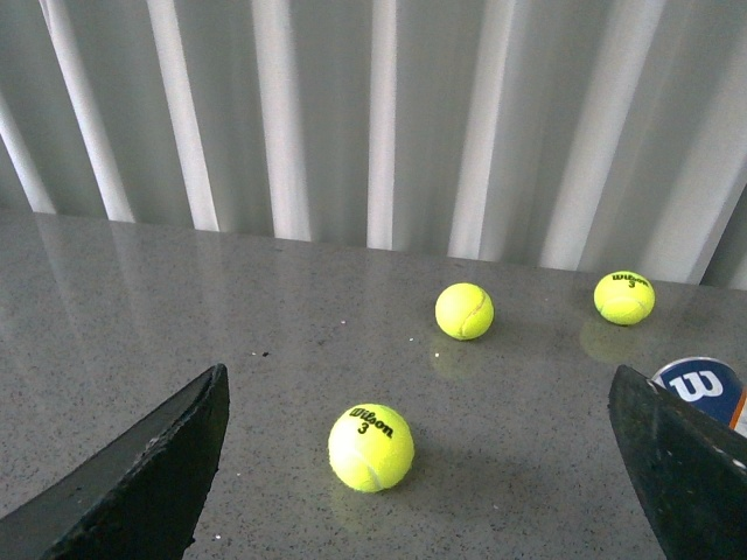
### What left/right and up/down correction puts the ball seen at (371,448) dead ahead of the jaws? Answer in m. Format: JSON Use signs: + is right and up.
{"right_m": -0.010, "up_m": -0.210}

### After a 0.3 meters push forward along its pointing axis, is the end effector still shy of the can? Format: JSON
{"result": false}

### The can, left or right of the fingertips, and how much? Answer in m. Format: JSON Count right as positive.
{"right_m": 0.242}

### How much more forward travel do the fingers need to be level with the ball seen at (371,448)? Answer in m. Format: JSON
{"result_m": 0.165}

